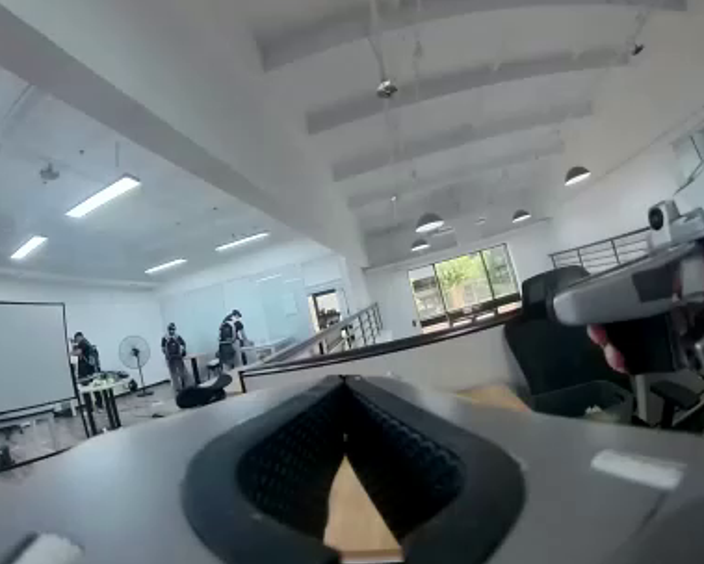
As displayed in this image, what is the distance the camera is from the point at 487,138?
167.75 inches

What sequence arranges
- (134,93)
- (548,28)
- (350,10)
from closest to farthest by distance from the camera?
(134,93) → (350,10) → (548,28)

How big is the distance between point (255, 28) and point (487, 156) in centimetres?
485.5

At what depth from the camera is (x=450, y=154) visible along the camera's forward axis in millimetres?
4683

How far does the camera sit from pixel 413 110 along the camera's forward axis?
3455 millimetres

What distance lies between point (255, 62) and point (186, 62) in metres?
1.219

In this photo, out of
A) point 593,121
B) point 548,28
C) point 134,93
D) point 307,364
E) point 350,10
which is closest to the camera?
point 134,93

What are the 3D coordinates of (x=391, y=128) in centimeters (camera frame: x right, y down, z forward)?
(60.0, -228.1, 378.5)

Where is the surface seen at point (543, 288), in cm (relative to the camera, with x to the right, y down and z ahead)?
(80.4, 4.6, 106.5)

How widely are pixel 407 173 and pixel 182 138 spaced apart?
4.651 meters

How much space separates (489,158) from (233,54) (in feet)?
17.099

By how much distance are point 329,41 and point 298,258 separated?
13.952 feet

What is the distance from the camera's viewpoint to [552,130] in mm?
4346

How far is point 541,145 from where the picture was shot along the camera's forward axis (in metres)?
4.881

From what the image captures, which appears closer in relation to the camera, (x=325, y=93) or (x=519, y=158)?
(x=325, y=93)

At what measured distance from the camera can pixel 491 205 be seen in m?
6.137

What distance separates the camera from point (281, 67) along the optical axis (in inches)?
83.38

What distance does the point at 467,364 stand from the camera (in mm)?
1198

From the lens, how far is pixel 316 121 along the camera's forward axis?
10.920ft

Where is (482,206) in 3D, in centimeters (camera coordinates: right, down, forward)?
(309.8, -172.6, 615.5)

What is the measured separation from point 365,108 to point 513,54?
84.26 inches

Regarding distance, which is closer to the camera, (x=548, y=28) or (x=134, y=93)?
(x=134, y=93)

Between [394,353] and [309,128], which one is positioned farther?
[309,128]
